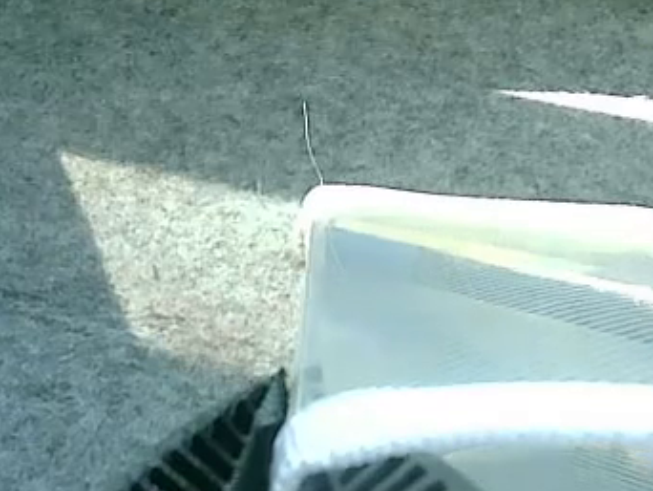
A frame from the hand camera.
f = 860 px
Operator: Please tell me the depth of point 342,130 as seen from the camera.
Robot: 32.7 centimeters.
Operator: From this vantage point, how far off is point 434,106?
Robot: 33.5 centimeters.
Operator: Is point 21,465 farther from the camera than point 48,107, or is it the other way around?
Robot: Point 48,107.
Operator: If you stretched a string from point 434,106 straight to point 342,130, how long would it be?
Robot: 3.8 centimeters.
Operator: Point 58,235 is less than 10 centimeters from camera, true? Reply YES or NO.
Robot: NO.
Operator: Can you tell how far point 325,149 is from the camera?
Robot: 32.2 centimeters.
